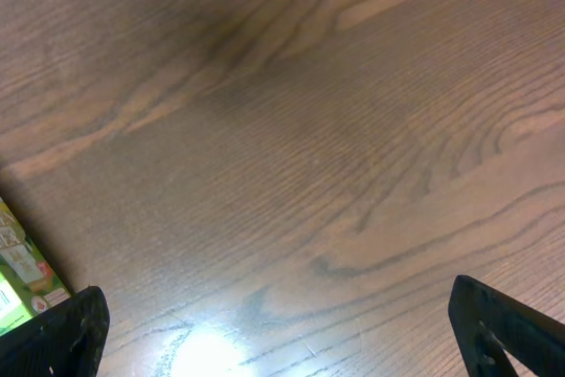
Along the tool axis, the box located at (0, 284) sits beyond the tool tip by 4.4 inches.
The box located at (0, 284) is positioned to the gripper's left.
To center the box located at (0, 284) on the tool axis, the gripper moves 7.5 inches left and 3.5 inches down.
